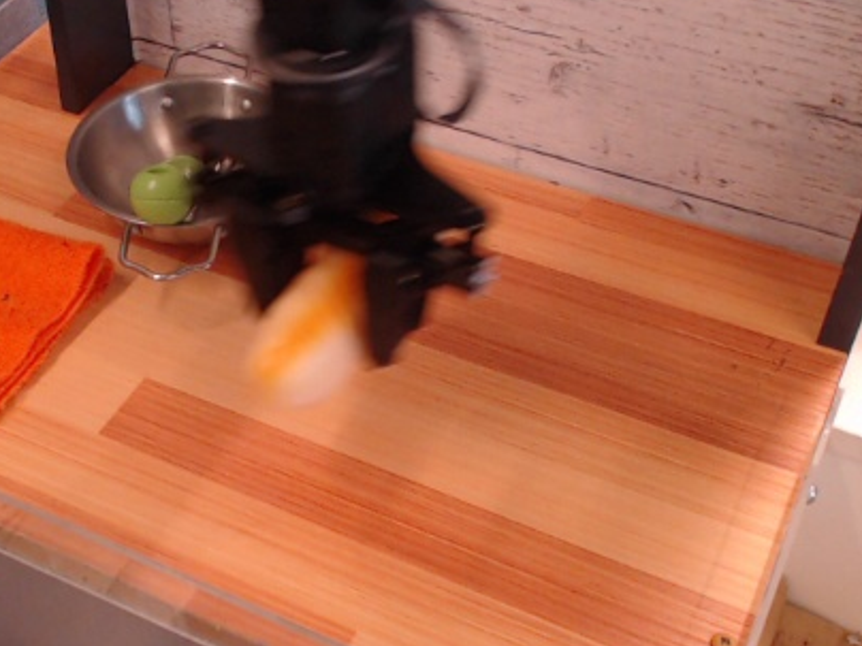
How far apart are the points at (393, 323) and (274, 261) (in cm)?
5.2
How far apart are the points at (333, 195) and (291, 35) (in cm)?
5.2
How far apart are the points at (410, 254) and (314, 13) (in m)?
0.08
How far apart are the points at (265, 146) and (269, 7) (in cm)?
6.1
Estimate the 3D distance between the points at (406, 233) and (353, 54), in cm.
6.0
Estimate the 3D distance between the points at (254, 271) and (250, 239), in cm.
1.4
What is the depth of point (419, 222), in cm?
39.1
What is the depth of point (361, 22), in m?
0.35
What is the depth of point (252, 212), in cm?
40.9
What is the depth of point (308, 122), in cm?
37.0
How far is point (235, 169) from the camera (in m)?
0.41
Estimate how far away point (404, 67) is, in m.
0.39
